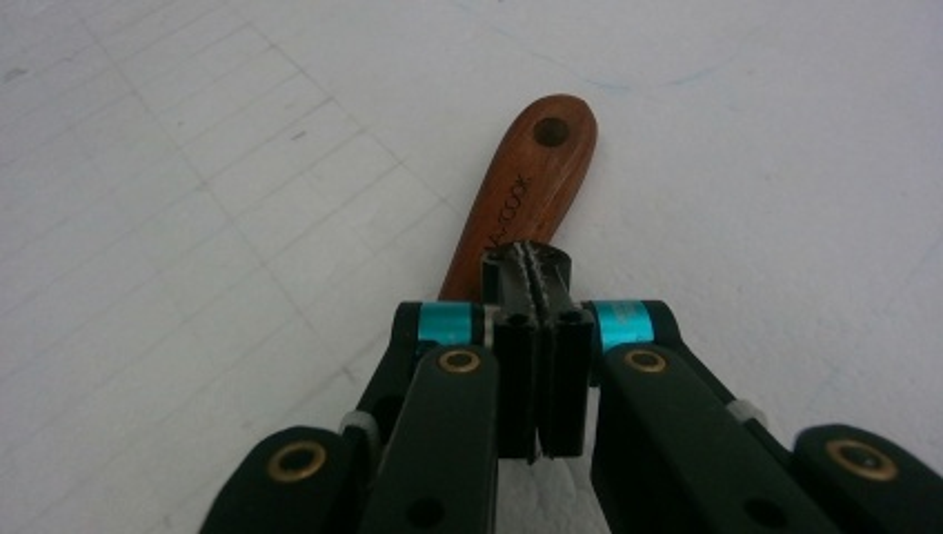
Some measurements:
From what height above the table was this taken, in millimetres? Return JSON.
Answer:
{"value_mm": 108}
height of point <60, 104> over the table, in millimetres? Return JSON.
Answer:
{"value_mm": 0}
